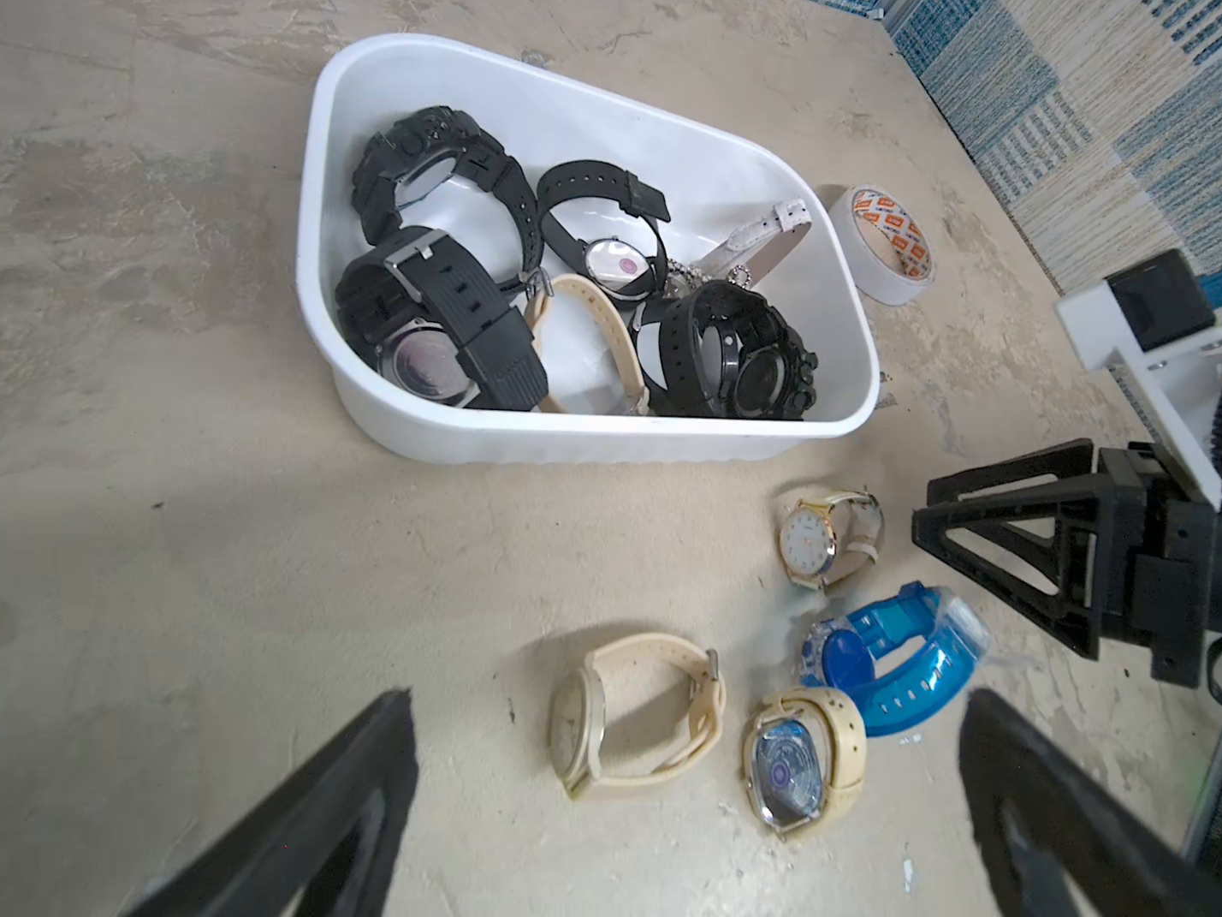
Operator: Would the horizontal pixel coordinate of the centre be smaller than that of the small beige watch at pixel (x=824, y=555)?
Robot: Yes.
Operator: Which image half, left or right, should the arm drop a lid in so it shares a side with the small beige watch at pixel (x=824, y=555)?
Robot: Right.
